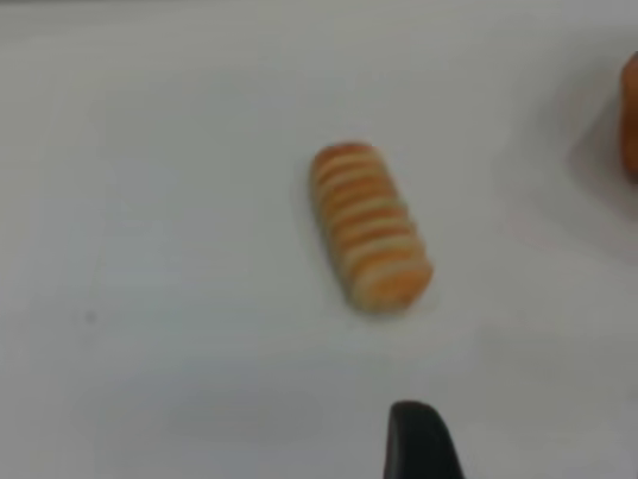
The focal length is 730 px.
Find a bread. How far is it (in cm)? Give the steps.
Location: (370, 226)
Endpoints: (326, 245), (407, 209)
Size in pixels = sqrt((407 - 326)^2 + (245 - 209)^2) = 89 px
Actual size: about 6.4 cm
Depth = focal length * actual size / size in pixels = 730 * 6.4 / 89 = 52.5 cm
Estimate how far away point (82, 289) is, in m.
0.53
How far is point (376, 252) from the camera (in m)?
0.51
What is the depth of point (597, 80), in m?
0.66
